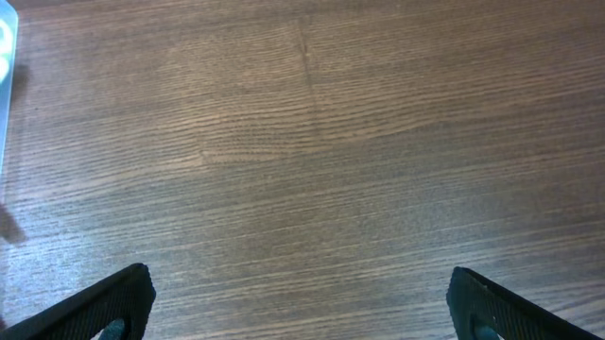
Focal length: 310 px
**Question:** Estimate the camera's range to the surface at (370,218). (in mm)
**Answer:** 180 mm

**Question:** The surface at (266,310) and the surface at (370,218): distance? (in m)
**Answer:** 0.077 m

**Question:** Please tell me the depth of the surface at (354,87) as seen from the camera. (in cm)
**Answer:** 20.6 cm

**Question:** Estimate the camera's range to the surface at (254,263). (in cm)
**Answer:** 17.1 cm

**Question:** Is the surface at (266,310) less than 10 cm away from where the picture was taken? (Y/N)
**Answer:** N

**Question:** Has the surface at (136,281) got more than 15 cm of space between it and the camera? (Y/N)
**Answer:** N

